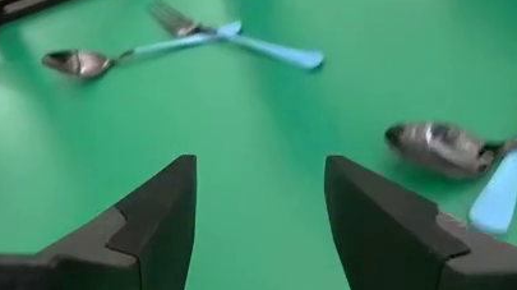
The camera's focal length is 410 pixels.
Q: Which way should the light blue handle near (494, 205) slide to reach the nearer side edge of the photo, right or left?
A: right
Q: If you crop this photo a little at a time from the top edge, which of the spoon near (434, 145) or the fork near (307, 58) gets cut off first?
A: the fork
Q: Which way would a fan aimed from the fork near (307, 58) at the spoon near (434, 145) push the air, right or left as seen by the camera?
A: right
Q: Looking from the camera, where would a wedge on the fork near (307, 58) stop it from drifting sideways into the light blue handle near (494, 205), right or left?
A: right
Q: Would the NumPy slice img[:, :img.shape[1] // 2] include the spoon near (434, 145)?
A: no
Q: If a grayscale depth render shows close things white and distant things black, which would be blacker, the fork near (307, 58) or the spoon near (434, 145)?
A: the fork
